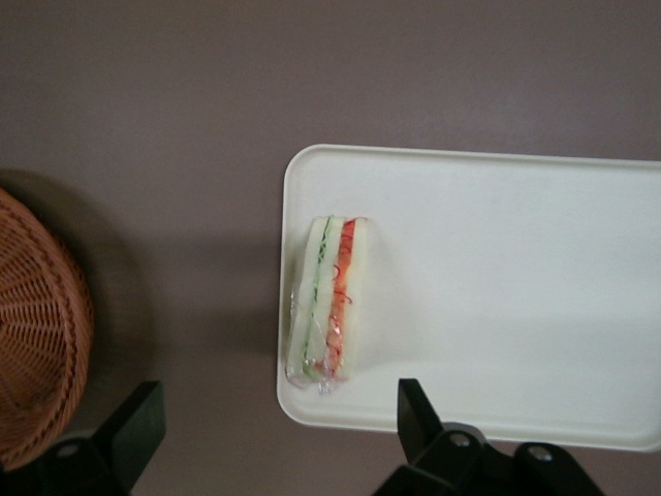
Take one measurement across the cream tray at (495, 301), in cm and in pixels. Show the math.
True size: about 25.8 cm
Edge pixels: (466, 423), (480, 154)
Size in the image = sqrt((480 - 466)^2 + (423 - 154)^2) = 269 px
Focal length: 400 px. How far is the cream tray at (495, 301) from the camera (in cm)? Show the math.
Depth = focal length * true size / size in the image = 400 * 25.8 / 269 = 38.4 cm
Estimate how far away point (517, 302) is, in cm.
37.2
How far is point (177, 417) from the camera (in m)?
0.41
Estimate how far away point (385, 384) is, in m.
0.39
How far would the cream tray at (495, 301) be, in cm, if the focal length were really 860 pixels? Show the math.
Depth = focal length * true size / size in the image = 860 * 25.8 / 269 = 82.5 cm
